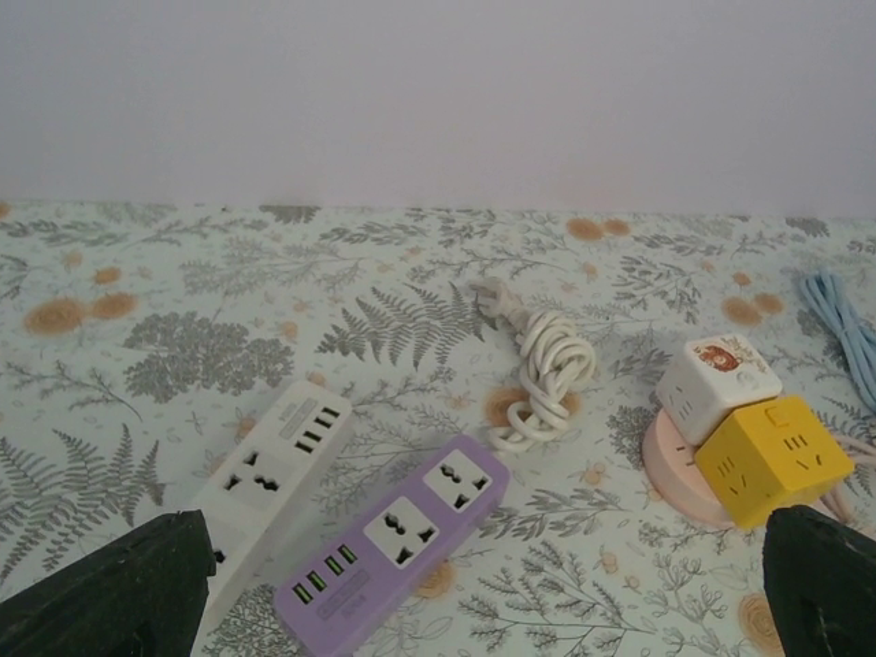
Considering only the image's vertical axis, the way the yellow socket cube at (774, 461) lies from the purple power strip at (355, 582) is up.
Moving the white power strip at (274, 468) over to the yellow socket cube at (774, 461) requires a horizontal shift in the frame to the right.
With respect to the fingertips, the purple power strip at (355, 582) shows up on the left side of the frame.
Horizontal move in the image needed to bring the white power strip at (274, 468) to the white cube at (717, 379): right.
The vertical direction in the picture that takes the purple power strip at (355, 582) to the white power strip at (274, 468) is up.
